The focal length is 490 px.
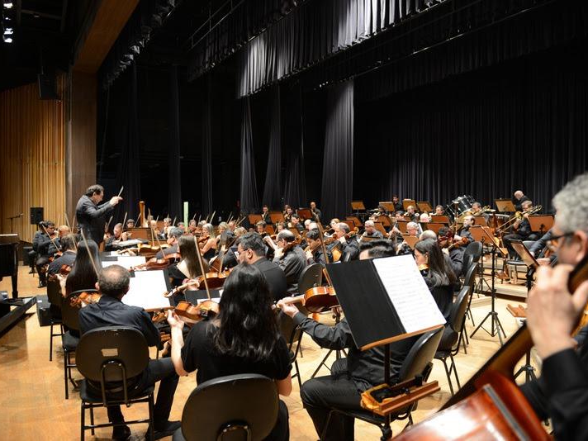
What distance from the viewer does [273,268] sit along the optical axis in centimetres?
465

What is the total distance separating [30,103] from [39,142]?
3.47 ft

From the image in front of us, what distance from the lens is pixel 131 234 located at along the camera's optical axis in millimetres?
9242

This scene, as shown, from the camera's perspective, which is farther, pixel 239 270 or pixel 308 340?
pixel 308 340

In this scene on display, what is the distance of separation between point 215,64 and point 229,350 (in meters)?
11.8

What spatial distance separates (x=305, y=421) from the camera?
3.65 meters

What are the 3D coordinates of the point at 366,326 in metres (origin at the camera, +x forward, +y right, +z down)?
(2.18, 0.32, 0.47)

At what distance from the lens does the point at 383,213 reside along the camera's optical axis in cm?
1433

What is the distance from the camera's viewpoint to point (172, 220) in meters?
14.3

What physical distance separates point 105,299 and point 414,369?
198 cm

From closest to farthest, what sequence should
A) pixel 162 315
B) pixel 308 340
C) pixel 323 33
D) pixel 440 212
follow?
1. pixel 162 315
2. pixel 308 340
3. pixel 323 33
4. pixel 440 212

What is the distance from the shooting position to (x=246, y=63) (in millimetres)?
13848

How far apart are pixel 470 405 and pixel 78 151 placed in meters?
12.2

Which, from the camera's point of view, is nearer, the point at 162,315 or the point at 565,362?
the point at 565,362

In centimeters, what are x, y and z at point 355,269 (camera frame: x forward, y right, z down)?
(230, 29, 23)

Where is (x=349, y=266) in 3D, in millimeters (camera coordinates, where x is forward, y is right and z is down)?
(2297, 263, 217)

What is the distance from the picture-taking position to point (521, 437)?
1.04 m

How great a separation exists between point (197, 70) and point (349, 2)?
19.7 ft

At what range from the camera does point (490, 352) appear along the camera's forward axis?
17.6 feet

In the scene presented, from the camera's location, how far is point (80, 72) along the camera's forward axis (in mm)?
11711

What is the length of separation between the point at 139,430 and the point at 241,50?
12.7m

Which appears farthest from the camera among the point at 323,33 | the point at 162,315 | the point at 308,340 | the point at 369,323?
the point at 323,33
